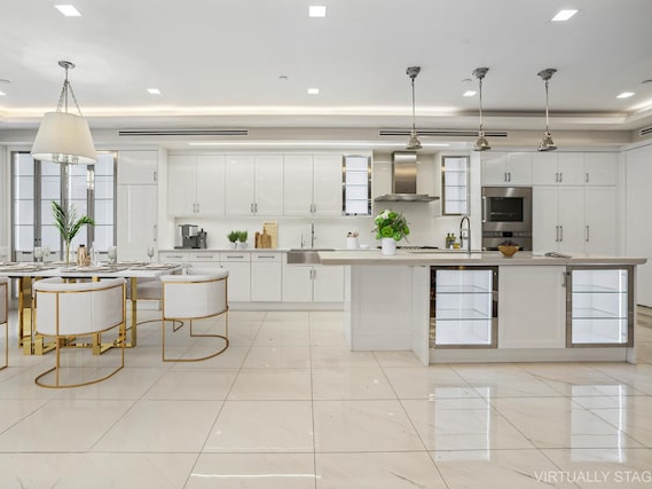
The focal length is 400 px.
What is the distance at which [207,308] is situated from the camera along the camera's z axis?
348cm

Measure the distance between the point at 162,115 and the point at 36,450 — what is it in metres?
4.44

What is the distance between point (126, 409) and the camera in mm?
2499

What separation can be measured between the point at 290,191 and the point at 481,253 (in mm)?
3095

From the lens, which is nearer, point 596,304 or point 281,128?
point 596,304

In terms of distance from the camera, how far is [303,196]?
20.1 ft

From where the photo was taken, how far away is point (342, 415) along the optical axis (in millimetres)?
2481

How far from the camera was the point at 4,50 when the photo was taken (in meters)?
3.58

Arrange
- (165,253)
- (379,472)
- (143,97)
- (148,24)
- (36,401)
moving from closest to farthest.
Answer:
(379,472)
(36,401)
(148,24)
(143,97)
(165,253)

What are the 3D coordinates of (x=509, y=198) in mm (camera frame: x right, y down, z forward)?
(2707, -679, 6005)

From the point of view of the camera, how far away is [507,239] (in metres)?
6.04

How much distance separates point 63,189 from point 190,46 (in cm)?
366

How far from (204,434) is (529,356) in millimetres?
2821

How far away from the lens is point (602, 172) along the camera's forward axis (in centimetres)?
613

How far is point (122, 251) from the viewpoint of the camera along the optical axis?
5739 millimetres

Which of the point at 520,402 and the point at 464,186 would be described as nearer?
the point at 520,402

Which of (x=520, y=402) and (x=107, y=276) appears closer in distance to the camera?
(x=520, y=402)

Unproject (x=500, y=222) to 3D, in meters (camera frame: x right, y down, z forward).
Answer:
(2.57, -0.32, 6.01)

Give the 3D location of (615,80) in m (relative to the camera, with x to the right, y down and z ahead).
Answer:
(3.14, -1.78, 4.43)

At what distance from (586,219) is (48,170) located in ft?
26.5

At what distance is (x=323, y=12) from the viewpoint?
9.87 feet

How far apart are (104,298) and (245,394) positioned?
1316 millimetres

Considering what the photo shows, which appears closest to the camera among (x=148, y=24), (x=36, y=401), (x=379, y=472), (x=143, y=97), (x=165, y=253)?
(x=379, y=472)
